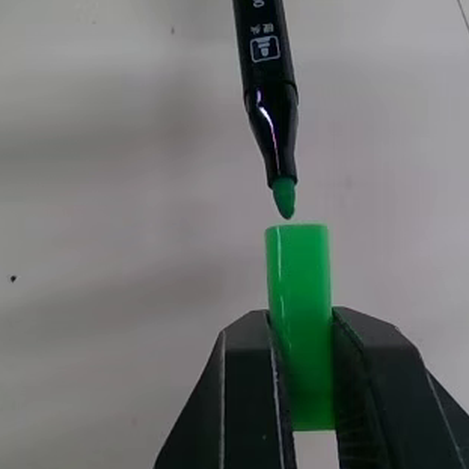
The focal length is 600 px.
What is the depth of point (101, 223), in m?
0.180
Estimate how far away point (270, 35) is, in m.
0.140
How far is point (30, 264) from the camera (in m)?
0.168
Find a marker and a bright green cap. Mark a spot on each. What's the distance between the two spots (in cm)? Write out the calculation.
Marker: pixel (260, 50), depth: about 13.8 cm
Bright green cap: pixel (297, 312), depth: about 9.4 cm
Offset across the image: about 5.9 cm
Depth offset = 13.8 - 9.4 = 4.4 cm
Total distance = sqrt(offset across the image^2 + depth offset^2) = sqrt(5.9^2 + 4.4^2) = 7.4 cm
